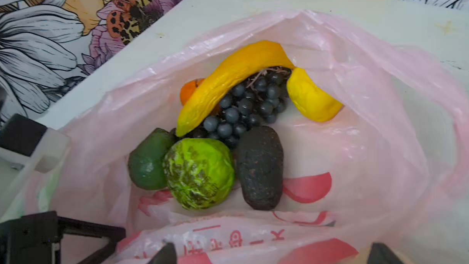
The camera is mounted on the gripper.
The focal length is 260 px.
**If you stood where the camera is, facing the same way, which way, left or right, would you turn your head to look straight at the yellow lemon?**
right

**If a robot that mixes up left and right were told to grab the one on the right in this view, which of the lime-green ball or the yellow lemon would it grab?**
the lime-green ball

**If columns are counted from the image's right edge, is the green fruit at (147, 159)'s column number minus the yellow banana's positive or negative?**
positive

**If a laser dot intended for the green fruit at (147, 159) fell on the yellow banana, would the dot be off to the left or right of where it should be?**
right

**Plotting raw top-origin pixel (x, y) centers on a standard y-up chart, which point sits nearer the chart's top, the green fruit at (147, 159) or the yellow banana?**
the green fruit

